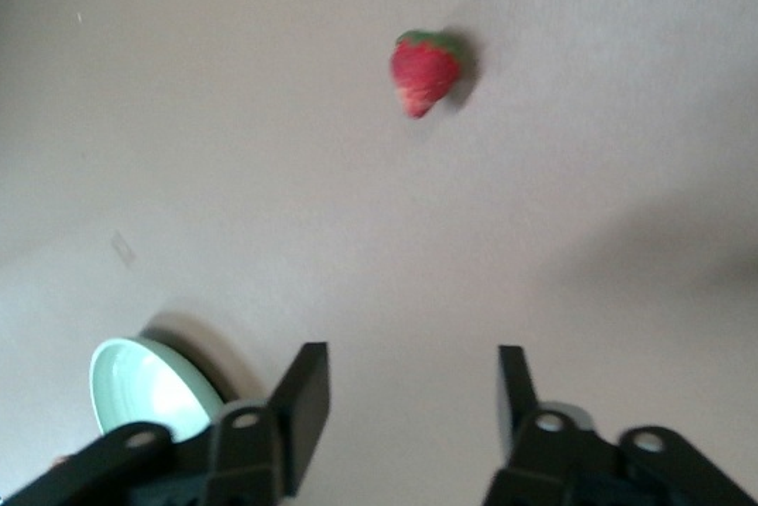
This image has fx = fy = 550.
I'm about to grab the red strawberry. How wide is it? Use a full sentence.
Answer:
Measured across, the red strawberry comes to 1.2 in.
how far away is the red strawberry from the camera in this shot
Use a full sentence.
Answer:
The range from the camera to the red strawberry is 9.5 in.
